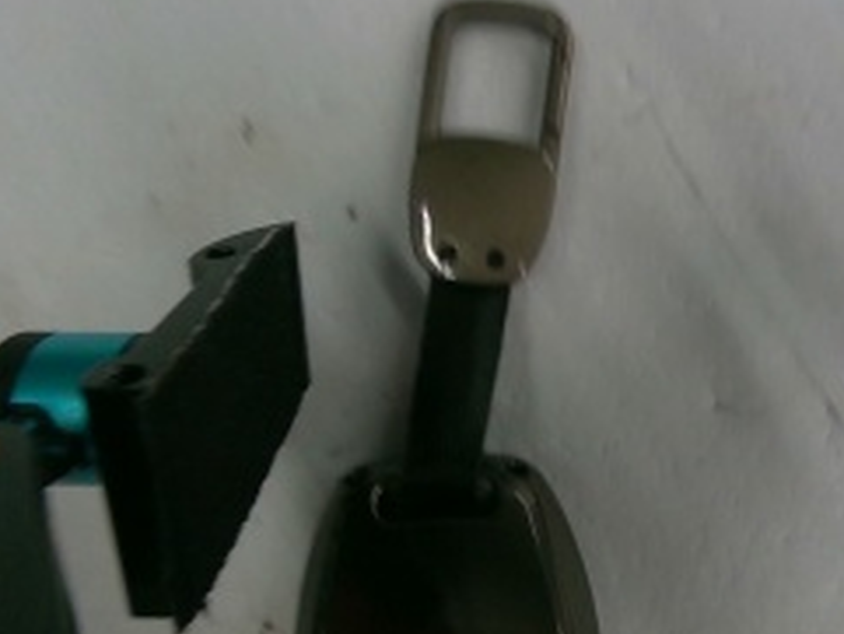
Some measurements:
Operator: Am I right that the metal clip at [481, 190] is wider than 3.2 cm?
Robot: No
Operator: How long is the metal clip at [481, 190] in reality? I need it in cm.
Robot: ~4.2 cm
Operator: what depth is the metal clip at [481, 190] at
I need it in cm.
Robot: ~10.7 cm
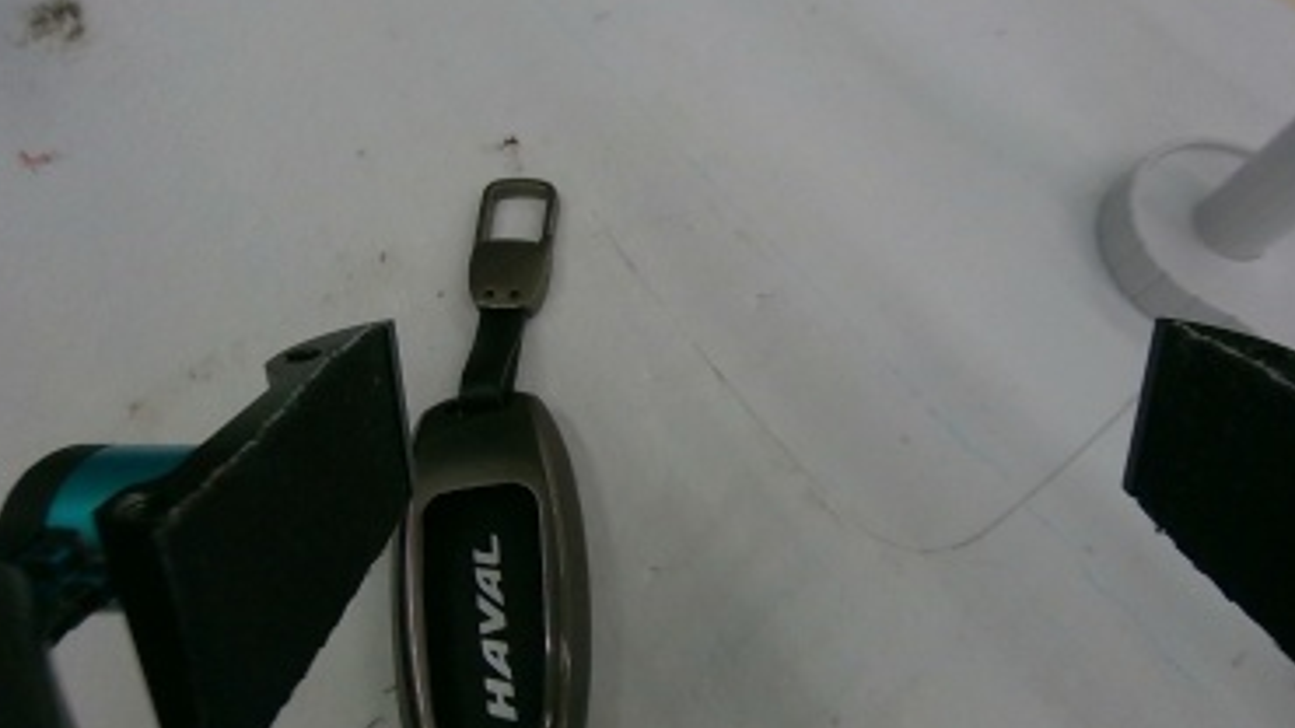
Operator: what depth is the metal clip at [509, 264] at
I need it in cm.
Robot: ~19.9 cm
